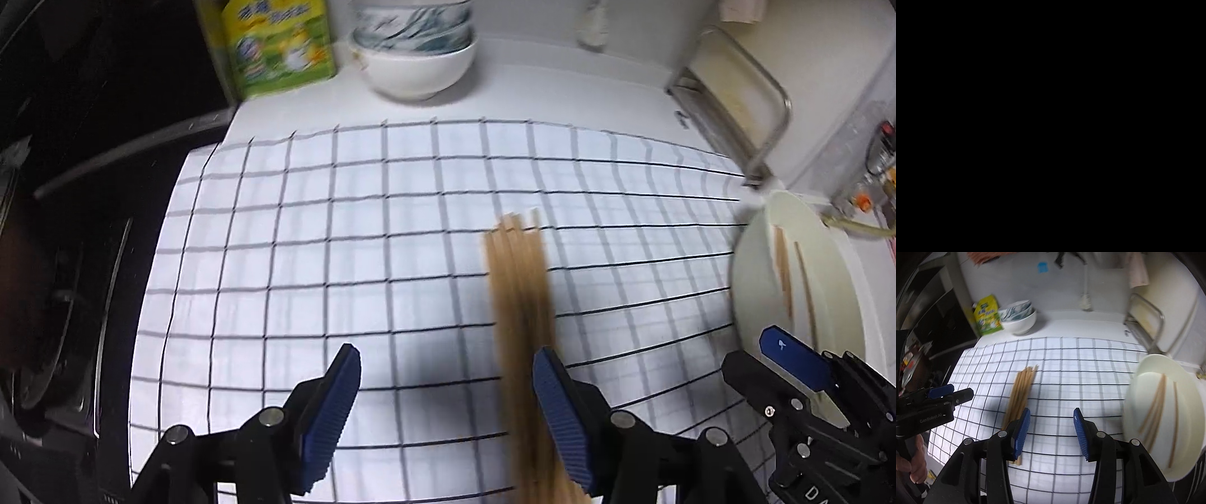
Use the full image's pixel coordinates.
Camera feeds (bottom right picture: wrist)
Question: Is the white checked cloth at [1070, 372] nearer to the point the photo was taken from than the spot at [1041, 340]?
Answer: Yes.

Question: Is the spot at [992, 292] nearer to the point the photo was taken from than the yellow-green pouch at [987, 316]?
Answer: Yes.

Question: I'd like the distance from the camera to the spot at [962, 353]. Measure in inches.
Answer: Roughly 16.9 inches.

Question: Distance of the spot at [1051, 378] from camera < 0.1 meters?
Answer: No.

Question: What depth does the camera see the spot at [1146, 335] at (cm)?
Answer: Roughly 33.1 centimeters.

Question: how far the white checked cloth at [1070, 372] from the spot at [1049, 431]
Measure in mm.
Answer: Roughly 151 millimeters.

